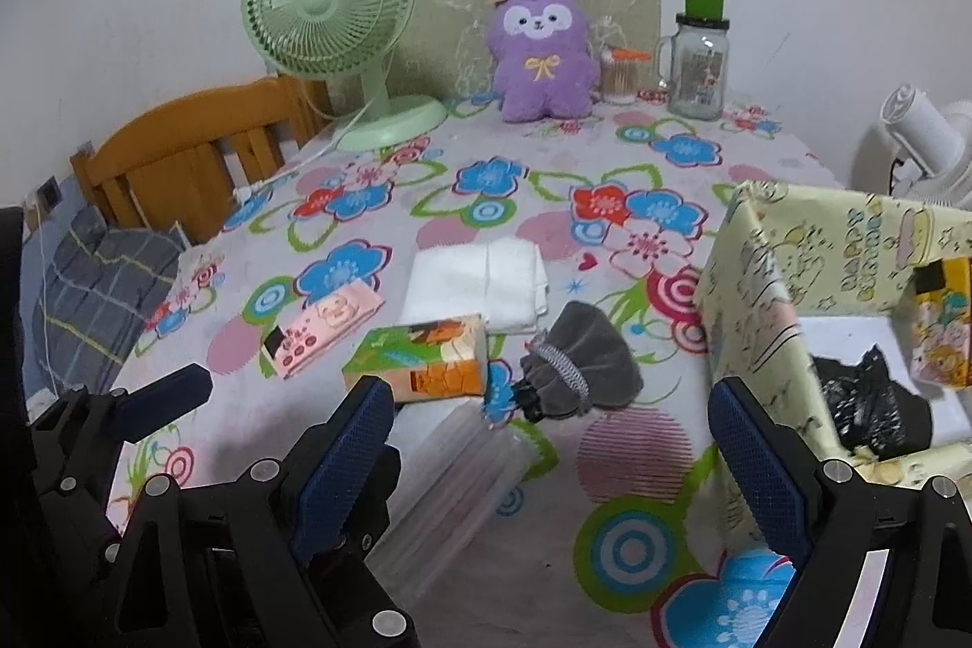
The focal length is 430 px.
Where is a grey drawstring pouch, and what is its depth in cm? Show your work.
Pixel: (585, 362)
Opposite edges: (521, 368), (629, 349)
Span in the image = √((629 − 521)² + (368 − 349)²) = 110 px
True span ≈ 5.2 cm
Distance = focal length × true span ÷ span in the image = 430 × 5.2 ÷ 110 = 20.3 cm
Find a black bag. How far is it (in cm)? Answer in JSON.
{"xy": [868, 404], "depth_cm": 15.1}
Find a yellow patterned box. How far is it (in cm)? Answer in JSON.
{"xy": [761, 276], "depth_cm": 14.8}
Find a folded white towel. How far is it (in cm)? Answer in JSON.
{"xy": [476, 279], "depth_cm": 26.5}
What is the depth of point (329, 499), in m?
0.070
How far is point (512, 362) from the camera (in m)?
0.241
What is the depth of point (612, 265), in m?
0.304
